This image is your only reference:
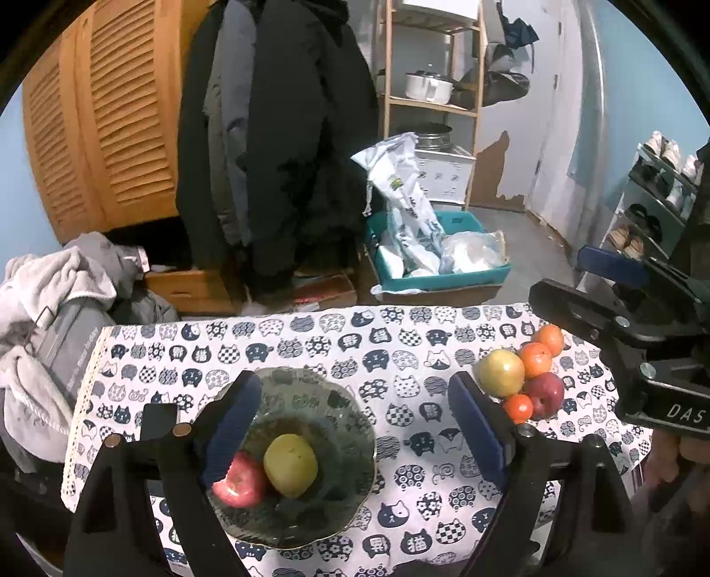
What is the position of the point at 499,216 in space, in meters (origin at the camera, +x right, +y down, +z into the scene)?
(1.003, -0.570, 1.616)

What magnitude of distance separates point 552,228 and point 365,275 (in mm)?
1636

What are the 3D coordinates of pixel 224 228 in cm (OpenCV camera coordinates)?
(-30.7, -16.9, 58.6)

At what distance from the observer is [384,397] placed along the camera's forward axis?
1.164ft

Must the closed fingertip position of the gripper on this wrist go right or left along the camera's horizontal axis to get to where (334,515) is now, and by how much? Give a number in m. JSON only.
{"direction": "left", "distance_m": 0.022}

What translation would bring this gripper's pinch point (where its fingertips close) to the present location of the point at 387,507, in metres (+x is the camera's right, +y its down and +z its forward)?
(0.040, 0.208, 0.118)

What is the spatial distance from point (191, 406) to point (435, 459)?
14.58 inches

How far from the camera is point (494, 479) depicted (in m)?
0.062

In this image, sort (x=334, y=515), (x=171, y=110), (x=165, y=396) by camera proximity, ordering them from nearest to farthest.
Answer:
(x=334, y=515), (x=165, y=396), (x=171, y=110)

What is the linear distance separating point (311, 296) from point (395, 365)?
508mm

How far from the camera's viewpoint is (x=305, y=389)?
0.388m

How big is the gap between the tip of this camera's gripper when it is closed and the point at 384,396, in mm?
249

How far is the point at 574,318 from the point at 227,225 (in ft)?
2.140

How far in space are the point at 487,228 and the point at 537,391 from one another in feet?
4.606

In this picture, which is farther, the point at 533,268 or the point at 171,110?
the point at 533,268

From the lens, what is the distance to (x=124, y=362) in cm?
37.1

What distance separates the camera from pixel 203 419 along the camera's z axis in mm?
76

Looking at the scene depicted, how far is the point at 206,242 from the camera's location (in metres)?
0.591

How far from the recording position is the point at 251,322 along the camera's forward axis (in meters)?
0.446

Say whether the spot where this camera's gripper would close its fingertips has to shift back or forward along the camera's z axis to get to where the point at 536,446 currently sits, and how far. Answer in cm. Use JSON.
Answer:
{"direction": "back", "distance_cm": 6.9}

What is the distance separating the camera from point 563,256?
1.344 m

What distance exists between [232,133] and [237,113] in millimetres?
44

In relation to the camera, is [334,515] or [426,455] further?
[426,455]

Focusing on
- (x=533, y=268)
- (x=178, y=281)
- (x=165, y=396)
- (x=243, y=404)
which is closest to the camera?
(x=243, y=404)

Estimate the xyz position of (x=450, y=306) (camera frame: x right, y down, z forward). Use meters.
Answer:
(0.246, 0.016, 0.663)

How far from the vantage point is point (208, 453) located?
0.064 meters

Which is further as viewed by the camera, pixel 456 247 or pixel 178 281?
pixel 178 281
